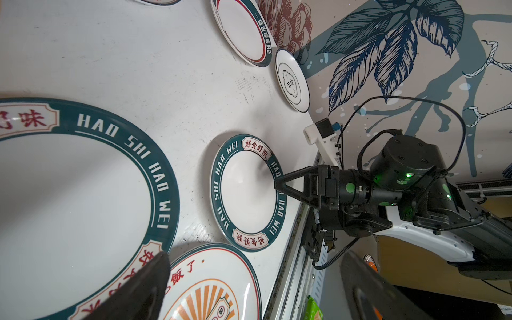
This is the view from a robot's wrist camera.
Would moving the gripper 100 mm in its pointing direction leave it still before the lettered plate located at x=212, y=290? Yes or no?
no
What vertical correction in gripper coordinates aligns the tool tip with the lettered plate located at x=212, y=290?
15.5 cm down
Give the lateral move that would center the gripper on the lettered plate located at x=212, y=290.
5.2 cm left
